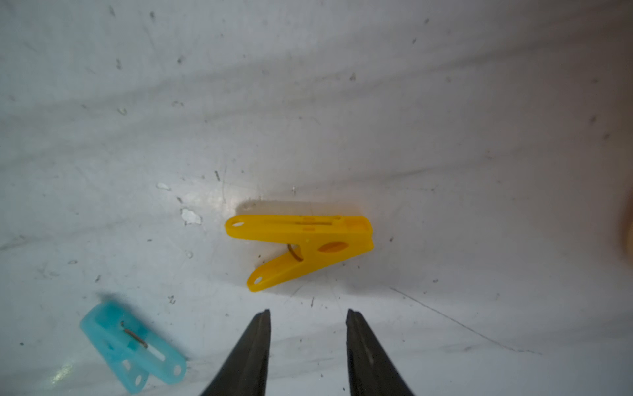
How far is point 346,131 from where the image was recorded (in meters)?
0.080

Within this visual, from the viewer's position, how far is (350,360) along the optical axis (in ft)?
0.291

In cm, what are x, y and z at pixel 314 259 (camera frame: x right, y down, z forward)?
(0.2, 2.3, 9.1)

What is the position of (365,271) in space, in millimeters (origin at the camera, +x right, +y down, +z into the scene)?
(26, 32, 103)

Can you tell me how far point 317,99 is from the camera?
7.6 centimetres

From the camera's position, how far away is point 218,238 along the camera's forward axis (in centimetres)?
9.8

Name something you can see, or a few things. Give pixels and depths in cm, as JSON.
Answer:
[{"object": "yellow clothespin", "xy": [301, 246], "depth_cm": 8.8}]

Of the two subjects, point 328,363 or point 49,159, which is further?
point 328,363

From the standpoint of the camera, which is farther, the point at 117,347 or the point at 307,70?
the point at 117,347

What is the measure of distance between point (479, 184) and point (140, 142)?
0.428 ft

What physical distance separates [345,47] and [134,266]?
0.126 meters

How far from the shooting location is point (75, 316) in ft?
0.392

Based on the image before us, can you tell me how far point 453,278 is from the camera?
10.4 cm

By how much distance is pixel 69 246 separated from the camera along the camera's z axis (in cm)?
10.1

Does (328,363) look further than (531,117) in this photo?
Yes

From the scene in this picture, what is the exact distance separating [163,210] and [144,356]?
7.8cm

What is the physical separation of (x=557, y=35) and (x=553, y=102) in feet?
0.062

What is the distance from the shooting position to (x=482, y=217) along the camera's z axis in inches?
3.62
